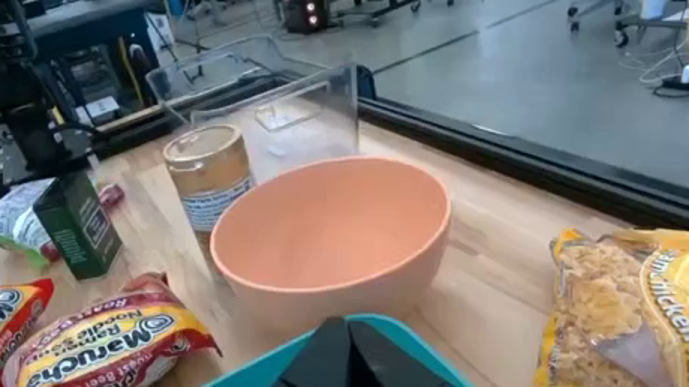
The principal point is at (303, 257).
In centimeters, what are the coordinates of the yellow ramen pack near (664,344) in a camera-aligned frame (x right, y down, z forward) whose origin is the gripper's fingertip point? Answer: (15.4, 2.1, 10.9)
Estimate the position of the packet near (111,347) with respect to the gripper's fingertips: three numbers x, y, z in centimeters, camera axes x right, y down, z forward. Answer: (-12.0, 3.3, 16.7)
